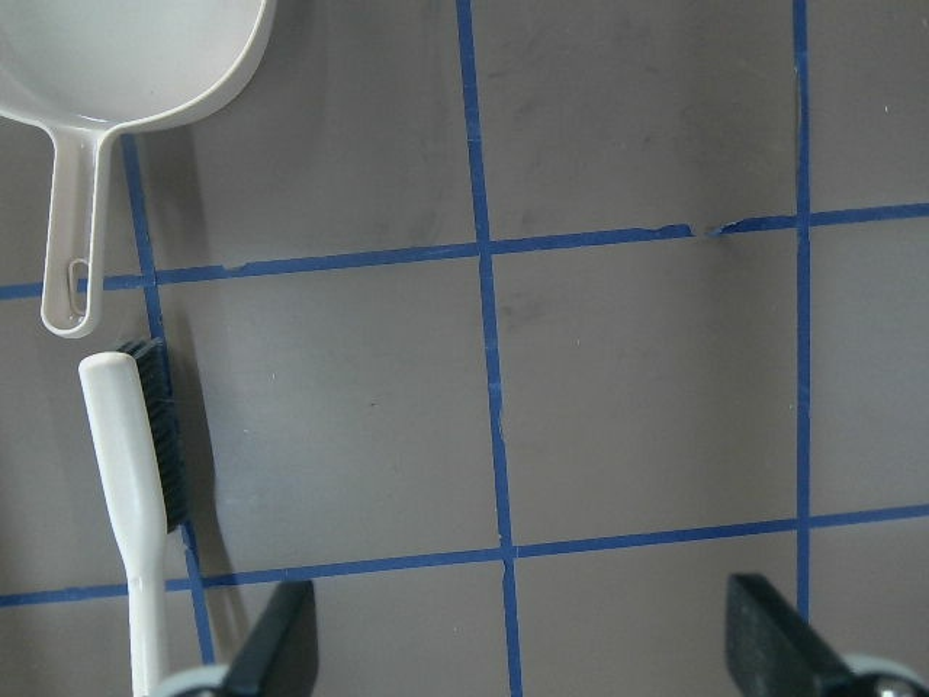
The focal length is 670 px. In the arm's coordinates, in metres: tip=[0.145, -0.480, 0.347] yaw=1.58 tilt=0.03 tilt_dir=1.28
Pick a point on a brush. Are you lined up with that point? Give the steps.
Brush: at (124, 381)
Where the gripper would land: (472, 378)
Gap right in the image ≈ -0.230 m
Gap up in the image ≈ 0.013 m
Image right, in the arm's axes = (cos(yaw), sin(yaw)) = (cos(1.58), sin(1.58)) = (-0.009, 1.000)
Image up, in the arm's axes = (-sin(yaw), cos(yaw)) = (-1.000, -0.009)
Move = gap right * image right + gap up * image up = -0.230 * (-0.009, 1.000) + 0.013 * (-1.000, -0.009) = (-0.011, -0.230) m
New position = tip + move = (0.145, -0.480) + (-0.011, -0.230) = (0.134, -0.710) m
Distance to move = sqrt((-0.011)^2 + (-0.230)^2) = 0.230 m
Lined up (within 0.02 m)? 0.230 >= 0.02, so no
